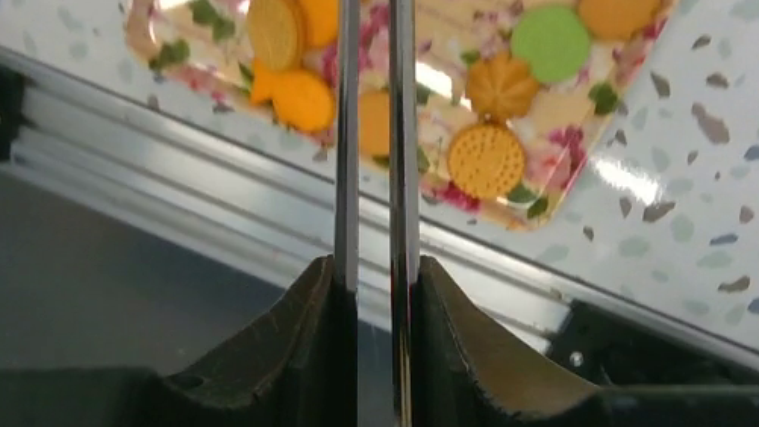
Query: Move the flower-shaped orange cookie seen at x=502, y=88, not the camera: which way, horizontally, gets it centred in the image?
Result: Left
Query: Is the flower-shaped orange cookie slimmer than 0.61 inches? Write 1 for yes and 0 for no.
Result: 0
